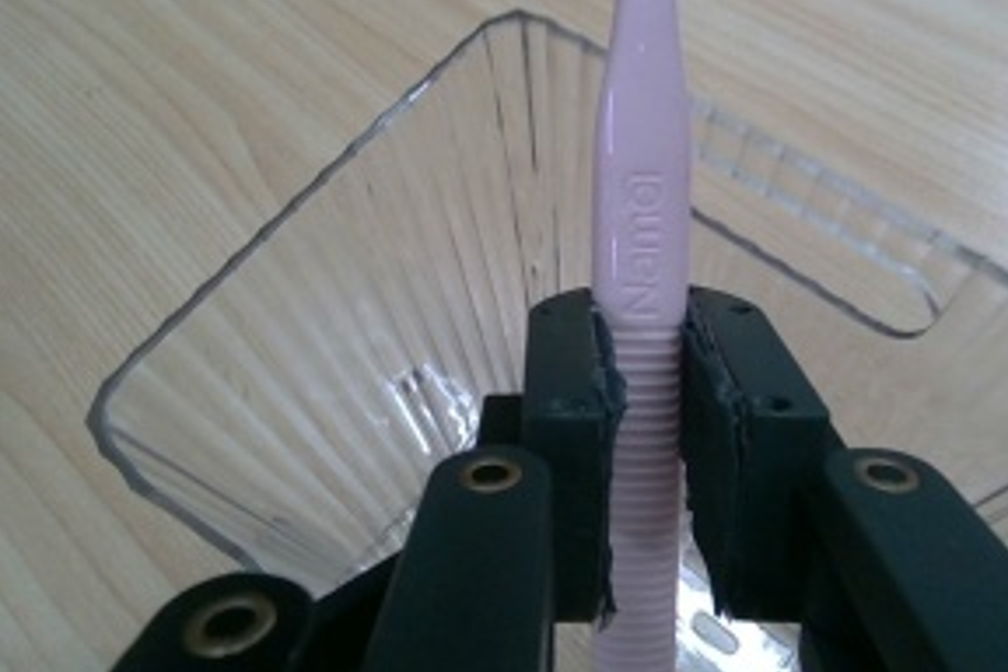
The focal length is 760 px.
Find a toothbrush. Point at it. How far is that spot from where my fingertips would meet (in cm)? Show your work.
Where the fingertips would meet: pixel (632, 365), depth: about 11.2 cm
Toothbrush: pixel (642, 134), depth: about 9.5 cm
Forward = object depth - fingertip depth = 9.5 - 11.2 = -1.7 cm
Right of the fingertips: about 0.0 cm
Down from the fingertips: about -3.0 cm
Distance = sqrt(forward^2 + right^2 + down^2) = sqrt((-1.7)^2 + 0.0^2 + (-3.0)^2) = 3.4 cm
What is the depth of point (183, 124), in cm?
27.2
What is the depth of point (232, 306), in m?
0.233
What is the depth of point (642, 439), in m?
0.101
